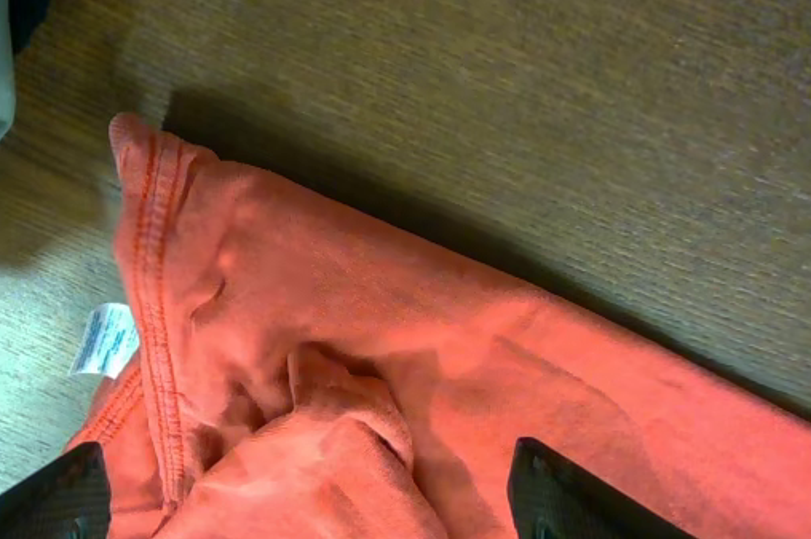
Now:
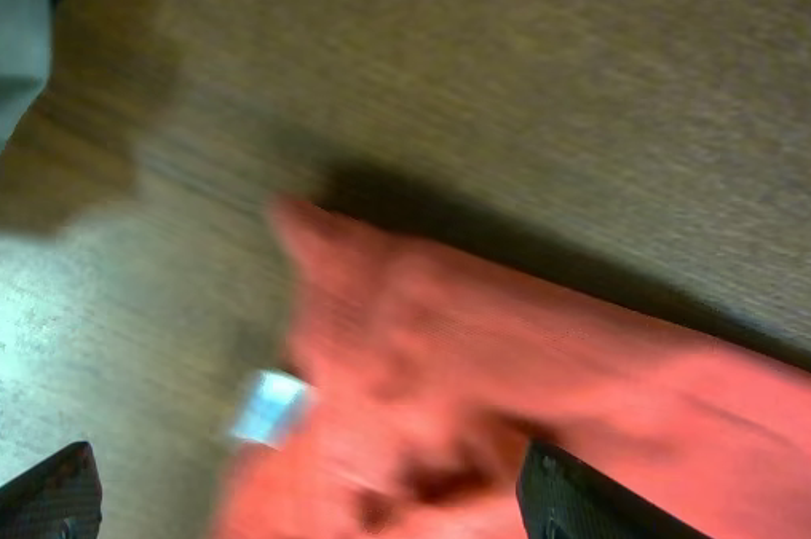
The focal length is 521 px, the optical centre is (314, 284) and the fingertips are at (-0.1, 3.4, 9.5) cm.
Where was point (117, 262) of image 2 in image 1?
[88, 291]
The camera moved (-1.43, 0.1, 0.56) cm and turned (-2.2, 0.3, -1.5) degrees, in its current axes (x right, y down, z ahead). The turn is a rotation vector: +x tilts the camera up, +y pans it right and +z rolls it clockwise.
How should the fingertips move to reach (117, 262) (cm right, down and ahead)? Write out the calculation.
In image 1: (88, 291)
Lens distortion: small
Corrected for the turn = (88, 291) rotated by (2.2, -0.3, 1.5) degrees = (85, 265)
Shift in x = 85 − 117 = -32 px
Pixels from centre = 85 − 314 = -229 px
Depth = (focal length × move right − pixels from centre × move ahead) ÷ shift = (521 × (-1.43) − (-229) × 0.56) ÷ (-32) = (-745.03 − (-128.24)) ÷ (-32) = -616.79 ÷ (-32) = 19.3 cm
Right of the camera = (x − centre x) × depth ÷ focal length = (117 − 314) × 19.3 ÷ 521 = -7.3 cm
Down from the camera = (y − centre y) × depth ÷ focal length = (262 − 284) × 19.3 ÷ 521 = -0.8 cm
From the fingertips = (right, down, depth) − fingertips = (-7.3, -0.8, 19.3) − (-0.1, 3.4, 9.5) = (-7.2, -4.2, 9.8) cm
Would closing now pinch that exact spot? no
